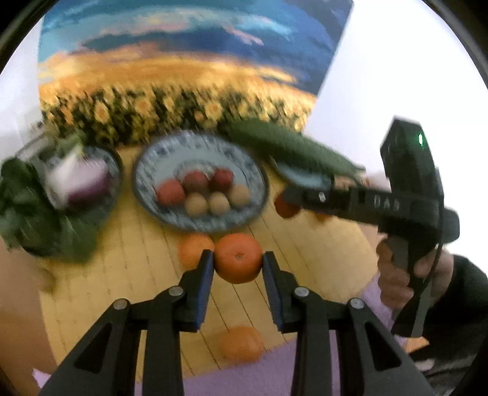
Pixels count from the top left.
Would the tan round fruit at (195, 204) go between two walls 5 cm apart? Reply YES or NO.
YES
What's the depth of the sunflower painting in this frame? Use centimeters. Digits only.
16.2
Need depth of the tan round fruit at (195, 204) from the camera. Use centimeters. Digits only.
18.6
